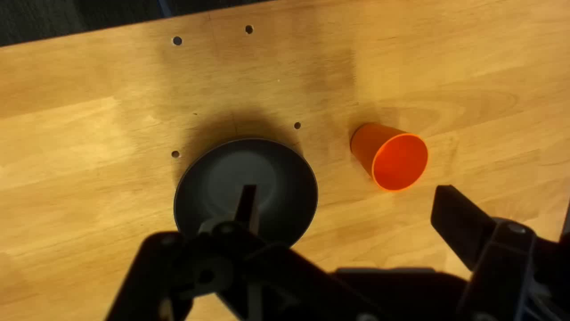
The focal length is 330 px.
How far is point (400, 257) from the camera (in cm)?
57.2
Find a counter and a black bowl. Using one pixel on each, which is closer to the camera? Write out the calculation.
Counter: at (80, 125), depth ≈ 37.0 cm
Black bowl: at (238, 171), depth ≈ 43.6 cm
Compare the depths: 37.0 < 43.6
Answer: counter
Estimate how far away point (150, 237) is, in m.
0.11
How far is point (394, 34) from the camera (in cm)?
41.9
